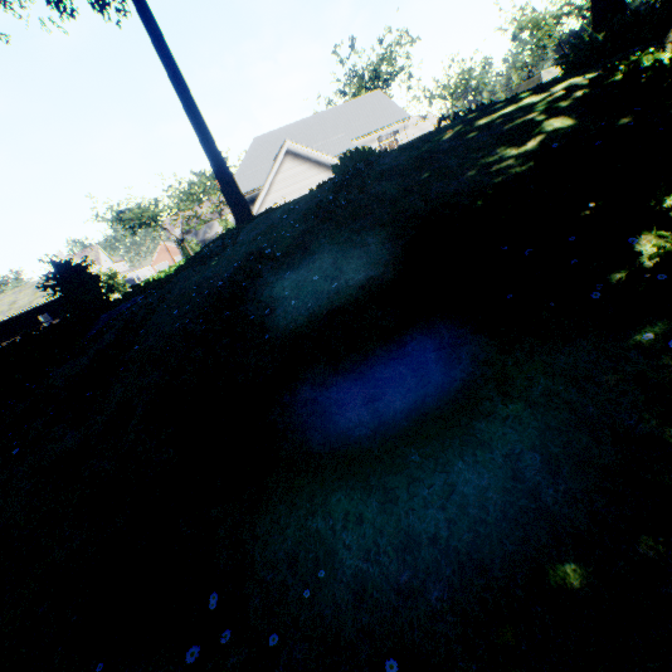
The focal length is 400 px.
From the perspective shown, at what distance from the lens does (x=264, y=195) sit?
31219mm

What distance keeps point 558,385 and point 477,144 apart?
5038mm

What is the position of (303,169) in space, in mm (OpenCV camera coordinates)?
(-2483, -13171, 31450)

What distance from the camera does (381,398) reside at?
12.0ft

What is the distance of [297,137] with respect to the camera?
42634 millimetres

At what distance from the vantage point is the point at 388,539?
2778 mm

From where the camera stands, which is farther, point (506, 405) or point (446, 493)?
point (506, 405)

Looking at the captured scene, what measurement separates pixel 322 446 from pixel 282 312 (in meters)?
2.61

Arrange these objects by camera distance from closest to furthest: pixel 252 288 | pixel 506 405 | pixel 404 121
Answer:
pixel 506 405 < pixel 252 288 < pixel 404 121

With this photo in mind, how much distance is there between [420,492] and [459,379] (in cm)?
102

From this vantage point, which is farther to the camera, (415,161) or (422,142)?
(422,142)

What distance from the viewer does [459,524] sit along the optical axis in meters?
2.65

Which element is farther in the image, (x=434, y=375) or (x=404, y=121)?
(x=404, y=121)

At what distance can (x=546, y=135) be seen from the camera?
5615 millimetres

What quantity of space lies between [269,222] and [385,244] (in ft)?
16.6

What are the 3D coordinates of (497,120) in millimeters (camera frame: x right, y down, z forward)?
(2839, -3791, 6850)

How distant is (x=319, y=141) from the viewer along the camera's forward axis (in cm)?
4175

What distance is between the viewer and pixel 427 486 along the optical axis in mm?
2874

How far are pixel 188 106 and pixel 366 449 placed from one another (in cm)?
1500

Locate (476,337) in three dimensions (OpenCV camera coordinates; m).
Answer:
(1.32, 0.01, 3.72)

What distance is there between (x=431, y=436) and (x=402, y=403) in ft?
1.54

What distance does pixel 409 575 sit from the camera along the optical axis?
8.42 feet

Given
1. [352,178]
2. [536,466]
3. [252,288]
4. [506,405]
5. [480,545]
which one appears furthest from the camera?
[352,178]
